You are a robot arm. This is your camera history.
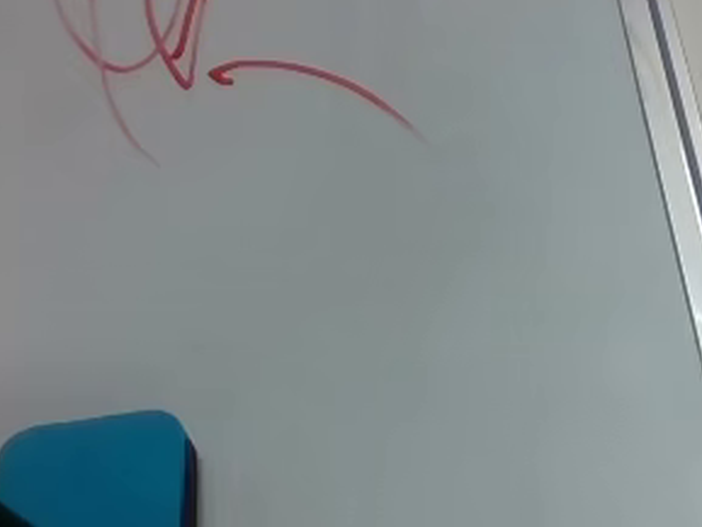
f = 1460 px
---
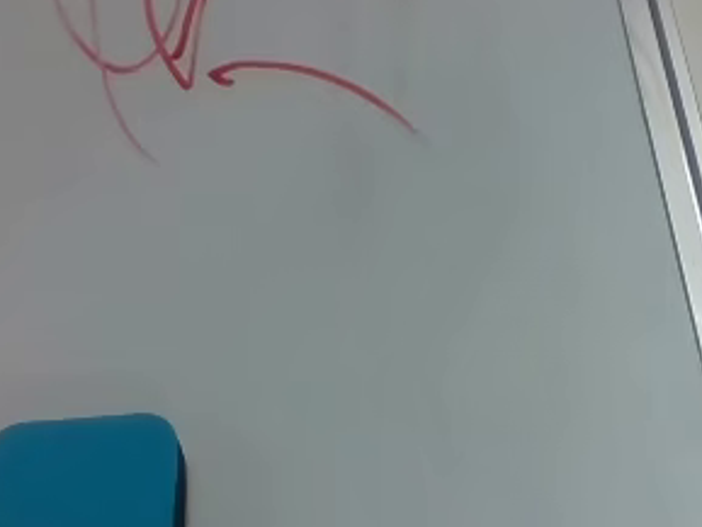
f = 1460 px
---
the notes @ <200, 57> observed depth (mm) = 540
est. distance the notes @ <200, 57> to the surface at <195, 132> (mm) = 36
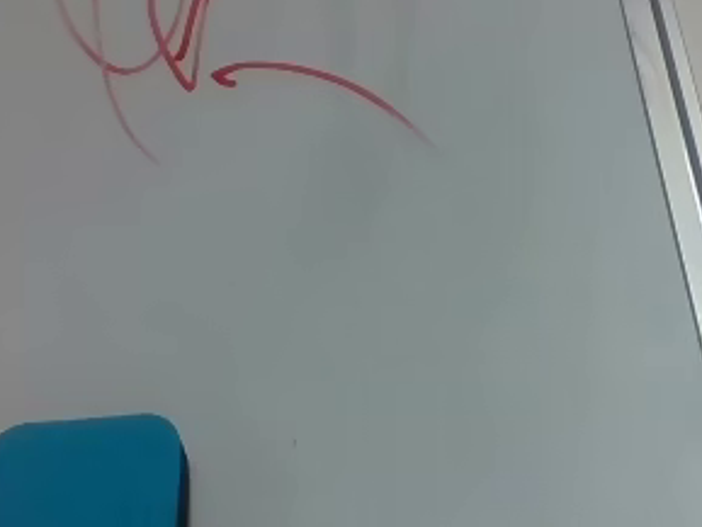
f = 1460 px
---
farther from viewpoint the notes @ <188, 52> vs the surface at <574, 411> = notes @ <188, 52>
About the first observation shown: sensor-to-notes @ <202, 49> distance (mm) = 543
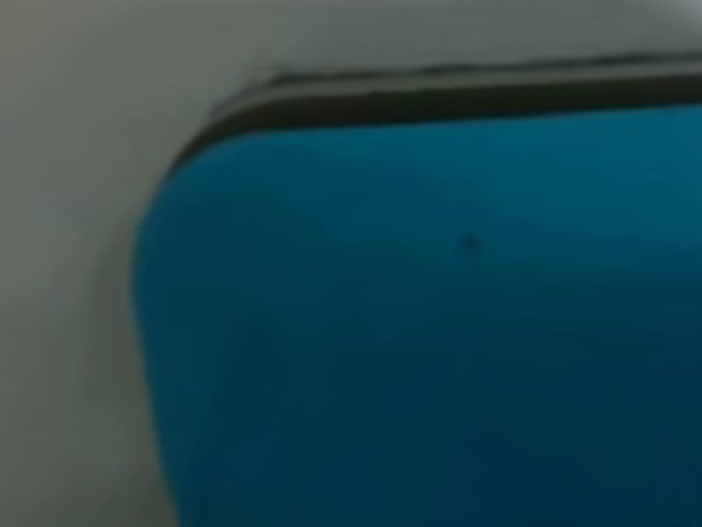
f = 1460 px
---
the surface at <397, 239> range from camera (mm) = 105
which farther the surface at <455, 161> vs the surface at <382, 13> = surface at <382, 13>
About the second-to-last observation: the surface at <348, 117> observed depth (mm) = 518
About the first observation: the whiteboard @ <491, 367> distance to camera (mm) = 449
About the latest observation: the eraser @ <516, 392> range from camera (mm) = 108
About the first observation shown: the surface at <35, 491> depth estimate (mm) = 422
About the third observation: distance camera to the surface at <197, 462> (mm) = 436
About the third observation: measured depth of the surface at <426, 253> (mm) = 479
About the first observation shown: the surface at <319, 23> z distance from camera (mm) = 548
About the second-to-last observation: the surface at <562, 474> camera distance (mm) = 423
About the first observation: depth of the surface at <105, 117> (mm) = 525
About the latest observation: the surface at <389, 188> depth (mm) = 104
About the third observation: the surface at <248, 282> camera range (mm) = 477
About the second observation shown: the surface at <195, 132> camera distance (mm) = 518
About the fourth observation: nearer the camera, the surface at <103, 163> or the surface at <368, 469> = surface at <368, 469>
